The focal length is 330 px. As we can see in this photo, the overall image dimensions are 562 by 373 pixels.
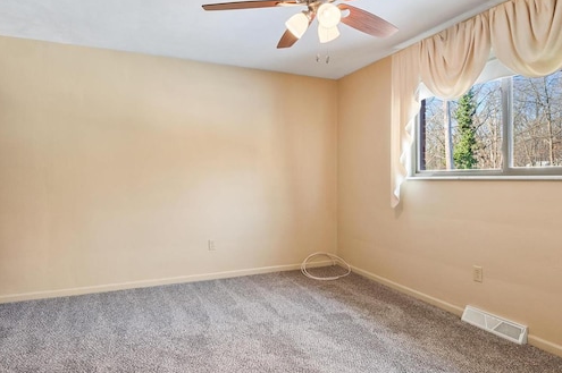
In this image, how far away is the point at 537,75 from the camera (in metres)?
2.15

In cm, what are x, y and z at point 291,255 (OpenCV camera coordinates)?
(12, 84, 401)

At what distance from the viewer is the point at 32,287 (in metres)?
2.93

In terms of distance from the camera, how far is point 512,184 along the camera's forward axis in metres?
2.38

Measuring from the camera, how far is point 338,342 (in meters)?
2.24

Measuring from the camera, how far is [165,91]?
11.2ft

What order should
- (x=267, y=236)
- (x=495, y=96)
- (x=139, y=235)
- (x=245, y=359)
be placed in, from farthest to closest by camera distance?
(x=267, y=236) > (x=139, y=235) > (x=495, y=96) > (x=245, y=359)

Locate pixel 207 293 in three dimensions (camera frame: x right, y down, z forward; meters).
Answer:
(-0.72, 1.03, 3.18)

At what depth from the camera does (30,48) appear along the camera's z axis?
2.93m

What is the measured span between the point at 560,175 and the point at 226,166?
284cm

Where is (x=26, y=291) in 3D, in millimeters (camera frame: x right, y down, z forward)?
(-2294, 952, 2911)

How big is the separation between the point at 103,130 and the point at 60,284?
1498 millimetres

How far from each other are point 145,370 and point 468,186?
2.62 meters

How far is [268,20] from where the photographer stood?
264 centimetres

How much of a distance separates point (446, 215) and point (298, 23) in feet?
6.57

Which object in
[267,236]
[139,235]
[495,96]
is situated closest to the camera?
[495,96]

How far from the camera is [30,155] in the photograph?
2.92 meters

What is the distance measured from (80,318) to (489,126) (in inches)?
141

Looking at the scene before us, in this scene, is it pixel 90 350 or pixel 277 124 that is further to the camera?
pixel 277 124

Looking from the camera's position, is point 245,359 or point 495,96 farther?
point 495,96

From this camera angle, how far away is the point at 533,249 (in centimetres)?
226

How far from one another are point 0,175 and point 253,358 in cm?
269

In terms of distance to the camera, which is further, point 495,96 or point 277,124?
point 277,124
